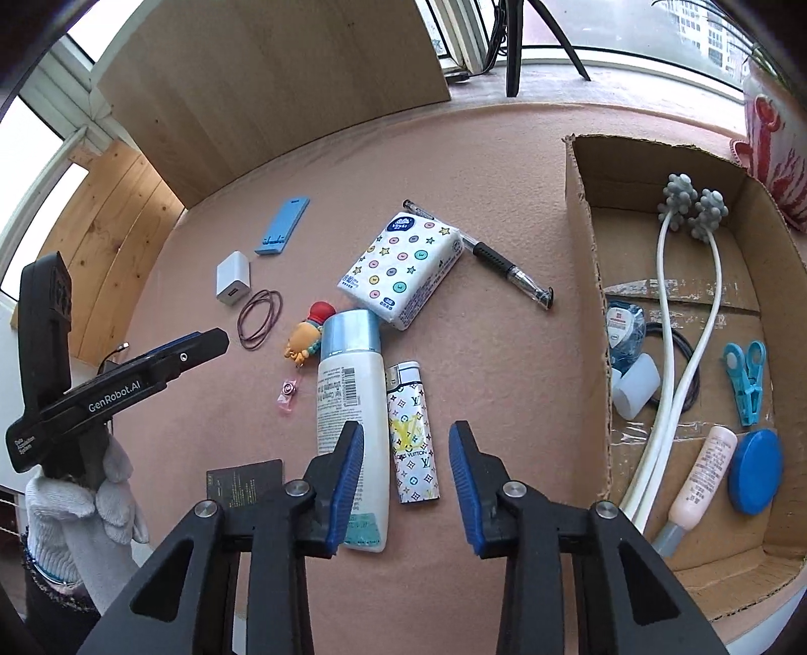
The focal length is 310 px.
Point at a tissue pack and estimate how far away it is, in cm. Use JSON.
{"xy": [404, 270], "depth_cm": 18.8}
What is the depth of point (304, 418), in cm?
20.8
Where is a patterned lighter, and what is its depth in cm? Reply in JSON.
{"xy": [411, 434], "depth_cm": 16.8}
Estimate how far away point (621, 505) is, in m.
0.11
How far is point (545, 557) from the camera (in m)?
0.05
